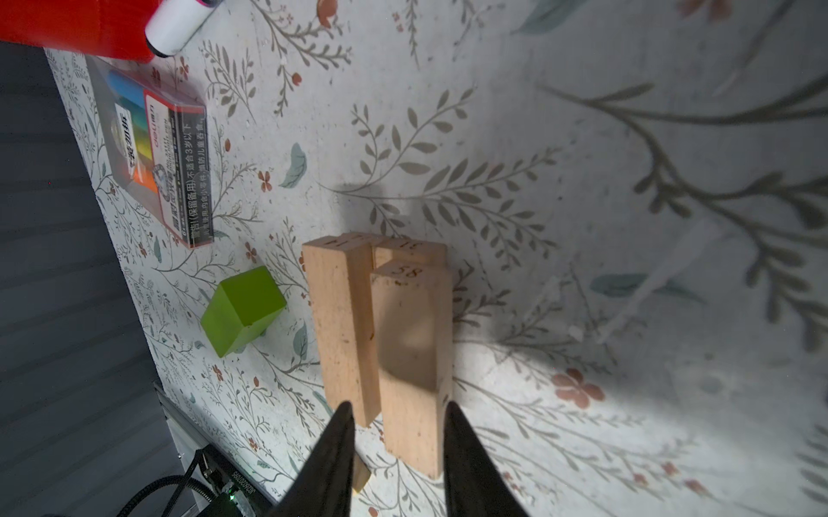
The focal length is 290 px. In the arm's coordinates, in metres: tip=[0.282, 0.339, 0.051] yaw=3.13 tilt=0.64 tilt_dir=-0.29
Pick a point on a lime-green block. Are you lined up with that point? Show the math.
Lime-green block: pixel (248, 302)
Going straight down, the gripper lands at: (413, 397)
Error right in the picture ~ -0.120 m
Error up in the picture ~ -0.002 m
Picture right, in the arm's axes = (cos(yaw), sin(yaw)) = (cos(3.13), sin(3.13)) = (-1.000, 0.012)
Picture up, in the arm's axes = (-sin(yaw), cos(yaw)) = (-0.012, -1.000)
Move = error right * picture right + error up * picture up = -0.120 * (-1.000, 0.012) + (-0.002) * (-0.012, -1.000) = (0.120, 0.001) m
New position = tip + move = (0.282, 0.339) + (0.120, 0.001) = (0.402, 0.340) m
Length of the move = sqrt(0.120**2 + 0.001**2) = 0.120 m
Lined up (within 0.02 m)? 0.120 >= 0.02, so no
